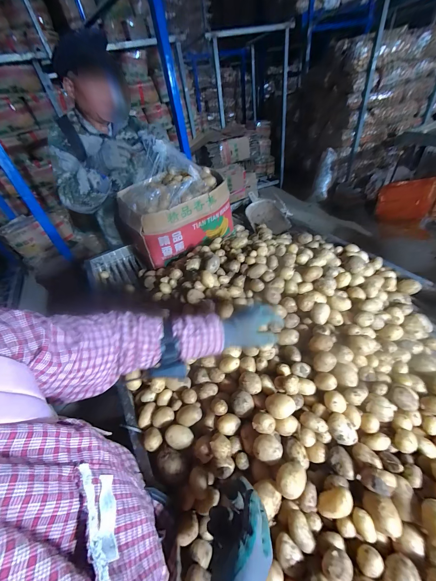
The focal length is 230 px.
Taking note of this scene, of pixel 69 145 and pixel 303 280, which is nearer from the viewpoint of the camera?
pixel 303 280

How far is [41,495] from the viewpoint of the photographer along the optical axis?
0.178 m

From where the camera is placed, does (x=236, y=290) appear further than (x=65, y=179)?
No

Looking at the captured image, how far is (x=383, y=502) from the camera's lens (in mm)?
382

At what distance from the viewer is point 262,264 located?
72.3 cm

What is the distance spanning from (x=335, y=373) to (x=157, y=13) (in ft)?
6.680

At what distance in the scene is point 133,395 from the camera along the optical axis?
25.02 inches

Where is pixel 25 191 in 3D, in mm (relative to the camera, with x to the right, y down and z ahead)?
(-995, -512, 1174)

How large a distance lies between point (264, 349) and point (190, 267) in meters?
0.383

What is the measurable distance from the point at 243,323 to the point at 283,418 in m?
0.214

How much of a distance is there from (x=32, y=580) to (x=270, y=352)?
1.696 feet

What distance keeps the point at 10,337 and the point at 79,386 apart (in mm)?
146

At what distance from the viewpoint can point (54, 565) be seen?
0.156 meters

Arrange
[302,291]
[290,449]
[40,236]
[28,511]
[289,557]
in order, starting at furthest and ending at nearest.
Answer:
[40,236], [302,291], [290,449], [289,557], [28,511]

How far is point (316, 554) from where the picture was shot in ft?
1.231

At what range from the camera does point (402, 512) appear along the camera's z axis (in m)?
0.384

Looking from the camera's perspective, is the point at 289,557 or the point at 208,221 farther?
the point at 208,221

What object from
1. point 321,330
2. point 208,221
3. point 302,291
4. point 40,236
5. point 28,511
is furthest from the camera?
point 40,236

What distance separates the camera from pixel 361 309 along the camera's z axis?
0.629 m

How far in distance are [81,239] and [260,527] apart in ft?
8.409

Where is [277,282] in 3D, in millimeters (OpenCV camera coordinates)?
(179, -24, 684)

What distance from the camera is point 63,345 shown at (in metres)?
0.286

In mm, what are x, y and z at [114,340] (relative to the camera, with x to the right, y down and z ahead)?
(-173, 83, 380)
